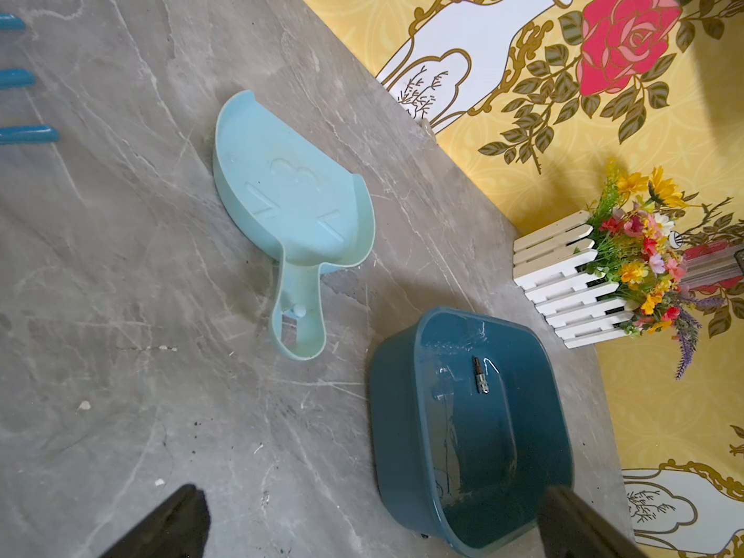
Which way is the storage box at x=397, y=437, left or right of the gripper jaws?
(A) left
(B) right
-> B
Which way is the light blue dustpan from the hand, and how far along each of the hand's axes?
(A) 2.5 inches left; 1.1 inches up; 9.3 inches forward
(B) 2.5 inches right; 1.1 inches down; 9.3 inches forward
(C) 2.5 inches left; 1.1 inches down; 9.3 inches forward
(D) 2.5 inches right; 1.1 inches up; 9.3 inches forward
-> A
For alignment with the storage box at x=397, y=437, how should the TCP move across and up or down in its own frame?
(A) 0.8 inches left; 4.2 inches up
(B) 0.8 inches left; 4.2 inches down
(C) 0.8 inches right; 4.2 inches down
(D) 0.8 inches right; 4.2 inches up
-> C
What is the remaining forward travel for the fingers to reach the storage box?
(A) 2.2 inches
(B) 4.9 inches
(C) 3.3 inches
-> B
